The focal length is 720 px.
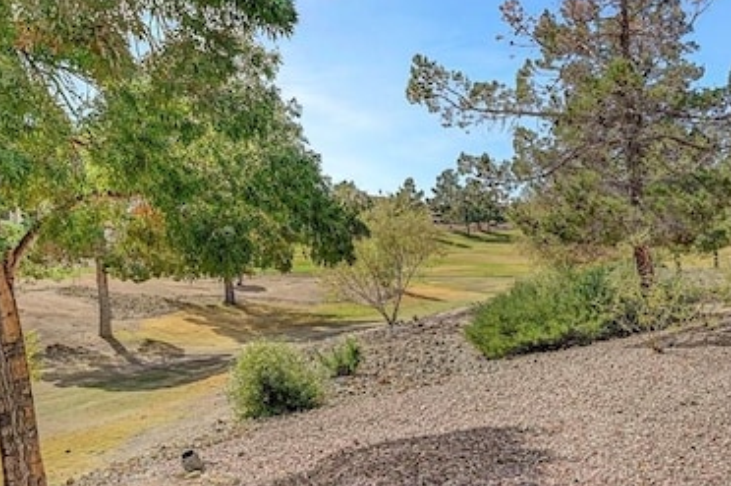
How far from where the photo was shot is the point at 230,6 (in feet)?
21.5

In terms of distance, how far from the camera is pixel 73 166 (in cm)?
723

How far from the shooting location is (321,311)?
37.9 meters

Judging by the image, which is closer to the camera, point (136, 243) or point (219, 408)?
point (136, 243)

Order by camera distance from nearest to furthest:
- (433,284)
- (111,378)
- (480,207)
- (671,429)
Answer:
1. (671,429)
2. (480,207)
3. (111,378)
4. (433,284)

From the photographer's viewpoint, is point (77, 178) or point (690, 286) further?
point (690, 286)

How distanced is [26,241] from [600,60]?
43.8 ft

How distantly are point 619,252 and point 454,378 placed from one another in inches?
236

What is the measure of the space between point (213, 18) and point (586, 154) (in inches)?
457

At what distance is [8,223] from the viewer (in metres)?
8.93

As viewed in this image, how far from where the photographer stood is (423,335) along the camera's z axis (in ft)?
67.2

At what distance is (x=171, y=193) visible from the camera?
726 centimetres

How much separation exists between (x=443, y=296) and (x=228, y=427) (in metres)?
29.5

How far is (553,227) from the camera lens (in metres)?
16.3

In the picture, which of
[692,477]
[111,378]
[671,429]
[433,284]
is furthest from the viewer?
[433,284]

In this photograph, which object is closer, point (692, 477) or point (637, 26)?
point (692, 477)

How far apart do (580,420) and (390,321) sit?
16.6m

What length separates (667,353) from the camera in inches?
488

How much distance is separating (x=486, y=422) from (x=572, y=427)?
127 cm

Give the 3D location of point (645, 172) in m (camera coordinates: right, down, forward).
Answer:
(6.53, -1.65, 16.18)

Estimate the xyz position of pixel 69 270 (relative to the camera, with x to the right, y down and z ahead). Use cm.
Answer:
(-468, 44, 1198)

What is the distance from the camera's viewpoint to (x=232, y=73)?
7.35 m

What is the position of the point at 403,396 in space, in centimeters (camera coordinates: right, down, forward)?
(69, 269, 1259)
